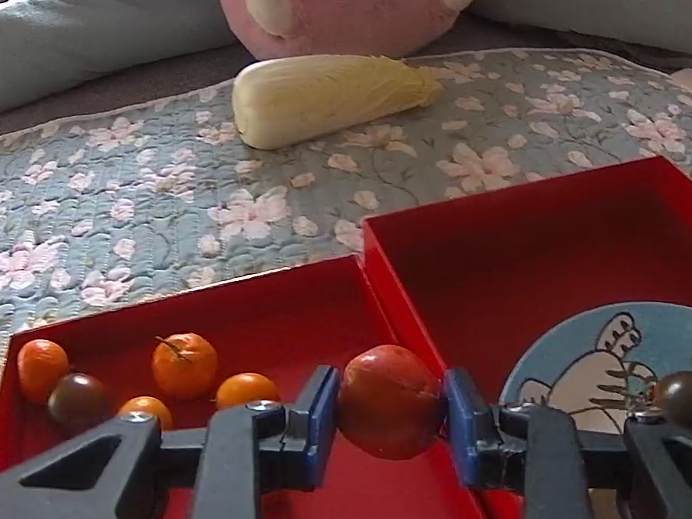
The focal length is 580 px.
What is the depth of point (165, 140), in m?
0.557
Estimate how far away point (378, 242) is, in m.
0.316
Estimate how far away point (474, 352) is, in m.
0.338
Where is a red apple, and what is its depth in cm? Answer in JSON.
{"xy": [390, 411], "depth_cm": 14.1}
